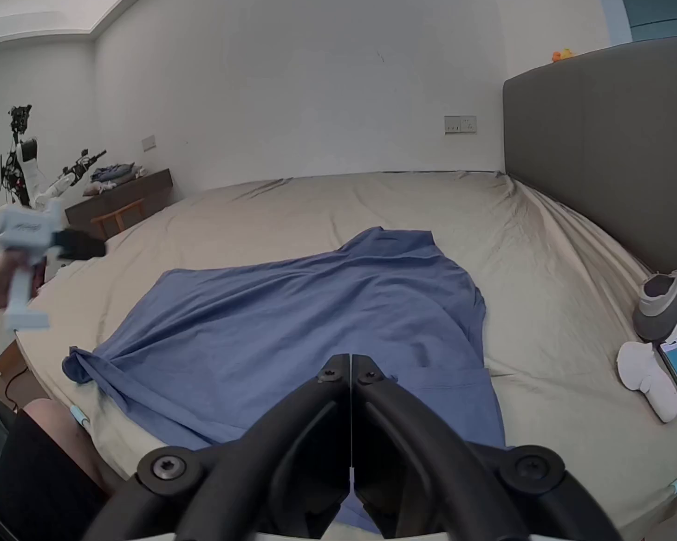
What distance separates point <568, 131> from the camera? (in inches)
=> about 20.5 inches
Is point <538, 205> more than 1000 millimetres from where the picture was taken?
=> nope
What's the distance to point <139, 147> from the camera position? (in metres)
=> about 1.578 metres
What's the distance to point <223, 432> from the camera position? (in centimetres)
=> about 23.9 centimetres
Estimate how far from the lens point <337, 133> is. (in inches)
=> about 51.2 inches
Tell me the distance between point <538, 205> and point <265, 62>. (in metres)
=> about 1.523 metres
